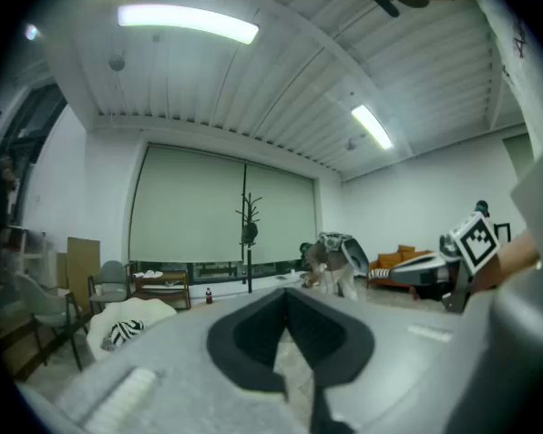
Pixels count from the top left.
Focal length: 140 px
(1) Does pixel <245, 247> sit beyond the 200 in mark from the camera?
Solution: No.
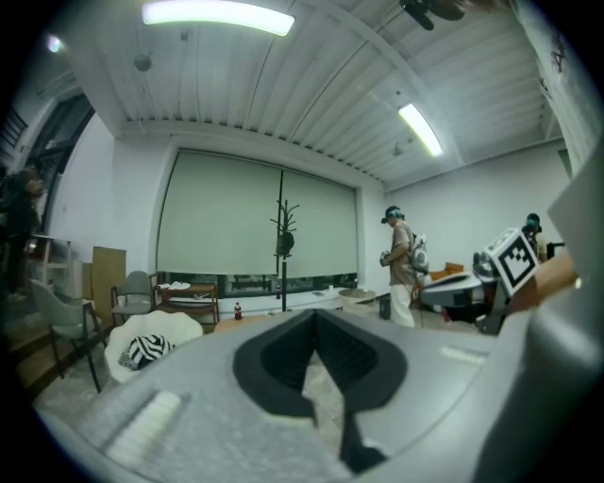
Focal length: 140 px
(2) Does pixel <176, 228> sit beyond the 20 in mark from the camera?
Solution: Yes.
